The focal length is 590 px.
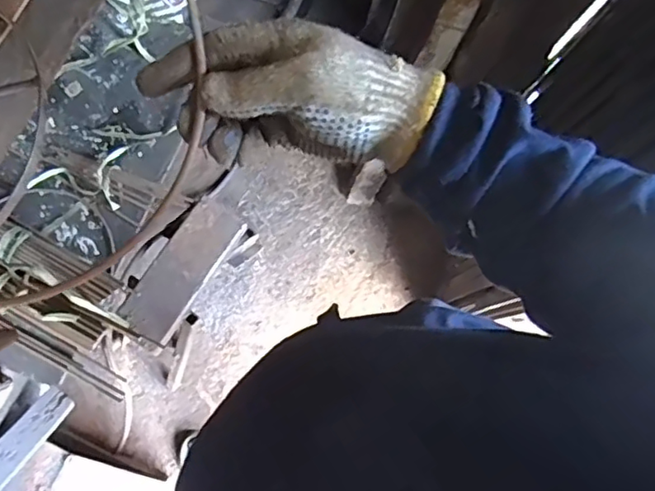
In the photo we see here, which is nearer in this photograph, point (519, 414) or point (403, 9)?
point (519, 414)

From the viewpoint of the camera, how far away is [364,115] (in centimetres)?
32.6

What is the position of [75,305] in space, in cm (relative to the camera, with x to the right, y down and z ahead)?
(-36.9, 8.8, 84.0)

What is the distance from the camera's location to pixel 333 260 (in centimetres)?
134.3

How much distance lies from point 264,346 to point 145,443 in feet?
1.037

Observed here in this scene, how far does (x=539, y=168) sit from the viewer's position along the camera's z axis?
334 millimetres

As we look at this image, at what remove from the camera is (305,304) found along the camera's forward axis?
1.317m

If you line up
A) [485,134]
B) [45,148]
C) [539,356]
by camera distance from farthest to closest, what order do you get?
[45,148]
[539,356]
[485,134]

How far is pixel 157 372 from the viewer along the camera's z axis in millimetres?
1232

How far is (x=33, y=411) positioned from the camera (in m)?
0.952

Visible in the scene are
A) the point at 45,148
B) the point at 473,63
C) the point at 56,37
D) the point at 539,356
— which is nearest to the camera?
the point at 539,356

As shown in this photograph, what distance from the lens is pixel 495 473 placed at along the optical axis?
39.5cm

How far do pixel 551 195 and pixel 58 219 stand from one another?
31.19 inches

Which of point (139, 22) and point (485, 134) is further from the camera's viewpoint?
point (139, 22)

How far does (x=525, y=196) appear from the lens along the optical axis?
1.112 ft

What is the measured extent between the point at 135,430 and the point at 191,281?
1.347 ft

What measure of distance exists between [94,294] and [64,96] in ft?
1.159

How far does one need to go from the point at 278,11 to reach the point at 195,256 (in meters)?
0.453

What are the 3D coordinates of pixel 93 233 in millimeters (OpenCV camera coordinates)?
(-371, -20, 908)

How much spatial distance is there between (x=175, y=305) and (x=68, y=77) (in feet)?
1.413

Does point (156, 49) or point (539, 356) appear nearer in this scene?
point (539, 356)

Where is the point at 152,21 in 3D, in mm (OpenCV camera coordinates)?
(-306, -392, 994)

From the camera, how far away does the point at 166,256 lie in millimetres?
1012
